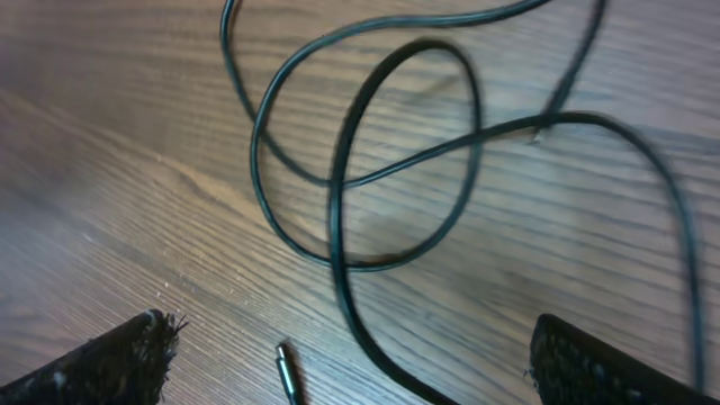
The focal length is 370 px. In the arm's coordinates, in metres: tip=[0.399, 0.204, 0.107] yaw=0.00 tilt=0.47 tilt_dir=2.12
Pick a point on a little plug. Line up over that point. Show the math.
Little plug: at (286, 371)
Where the gripper would land: (410, 256)
Offset right in the picture ≈ -0.077 m
Offset up in the picture ≈ -0.077 m
Picture right, in the arm's axes = (cos(yaw), sin(yaw)) = (cos(0.00), sin(0.00)) = (1.000, 0.000)
Picture up, in the arm's axes = (-sin(yaw), cos(yaw)) = (0.000, 1.000)
Move = offset right × picture right + offset up × picture up = -0.077 × (1.000, 0.000) + (-0.077) × (0.000, 1.000) = (-0.077, -0.077) m
Target = tip + move = (0.399, 0.204) + (-0.077, -0.077) = (0.322, 0.127) m
Distance to move = √((-0.077)² + (-0.077)²) = 0.109 m
Already lined up (within 0.02 m)? 0.109 ≥ 0.02, so no
